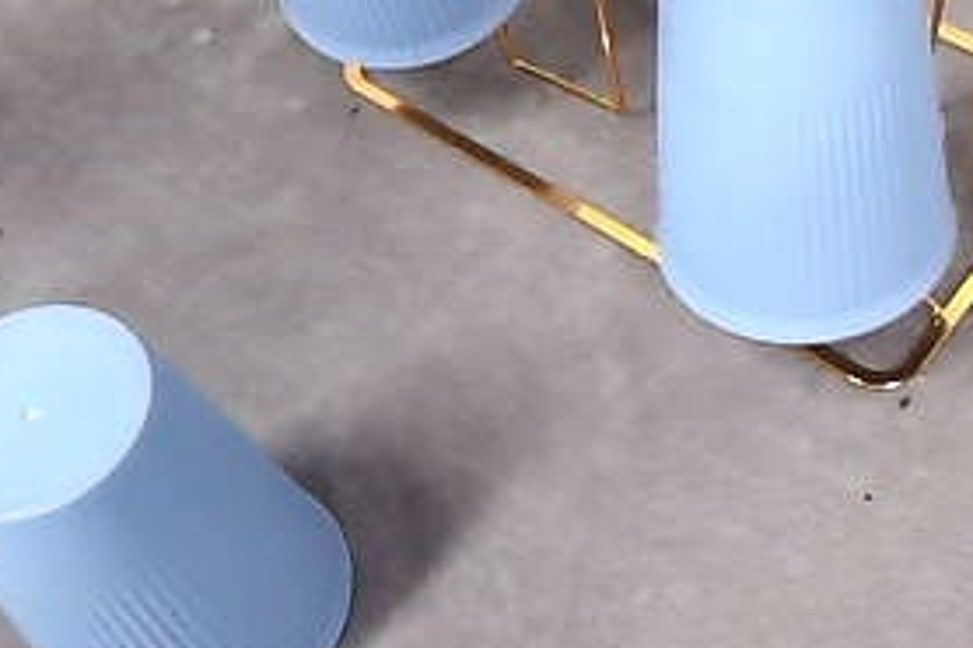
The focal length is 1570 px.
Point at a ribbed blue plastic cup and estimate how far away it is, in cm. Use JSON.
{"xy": [152, 551], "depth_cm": 36.1}
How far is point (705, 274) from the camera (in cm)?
40.7
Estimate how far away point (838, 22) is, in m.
0.344
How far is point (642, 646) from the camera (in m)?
0.424
